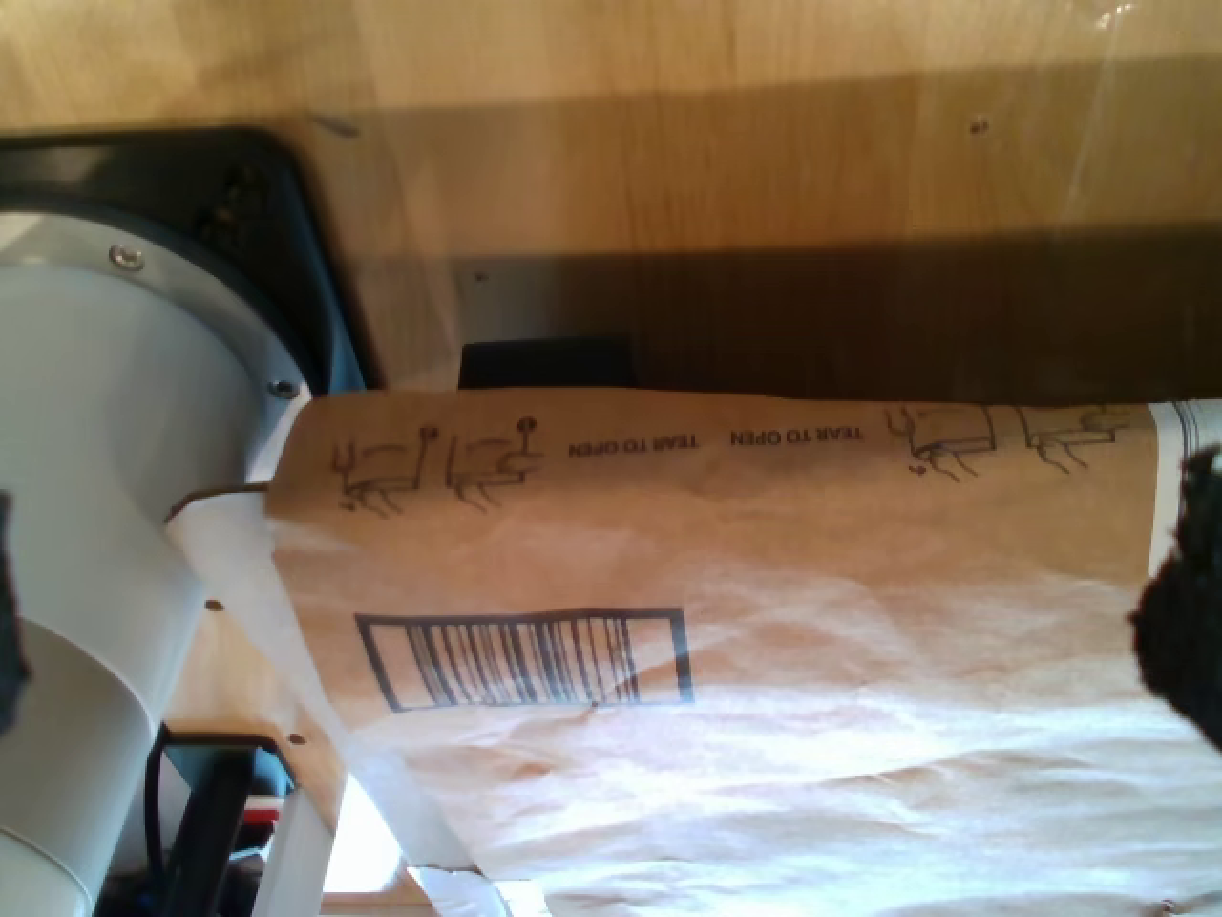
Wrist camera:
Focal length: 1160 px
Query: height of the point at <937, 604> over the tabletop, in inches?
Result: 3.9 inches.
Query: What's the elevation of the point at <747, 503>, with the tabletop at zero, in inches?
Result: 3.6 inches.
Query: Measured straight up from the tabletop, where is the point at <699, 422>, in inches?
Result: 3.1 inches.
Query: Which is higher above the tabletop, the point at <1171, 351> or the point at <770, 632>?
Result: The point at <770, 632>.
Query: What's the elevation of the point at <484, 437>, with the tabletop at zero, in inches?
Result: 3.1 inches.
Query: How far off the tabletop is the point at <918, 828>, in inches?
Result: 2.9 inches.
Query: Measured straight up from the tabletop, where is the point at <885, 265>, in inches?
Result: 0.0 inches.
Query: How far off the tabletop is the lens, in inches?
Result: 10.0 inches.
